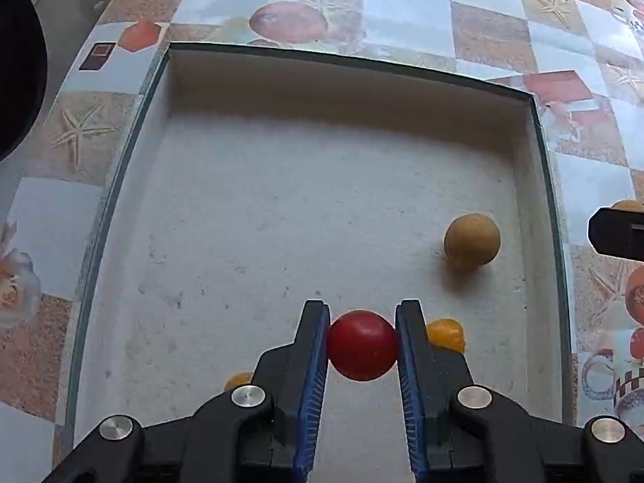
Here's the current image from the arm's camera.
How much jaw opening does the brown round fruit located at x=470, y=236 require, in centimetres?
2.8 cm
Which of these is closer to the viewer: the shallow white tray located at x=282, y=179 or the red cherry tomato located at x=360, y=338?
The red cherry tomato
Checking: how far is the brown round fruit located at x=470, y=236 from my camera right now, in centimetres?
19.9 cm
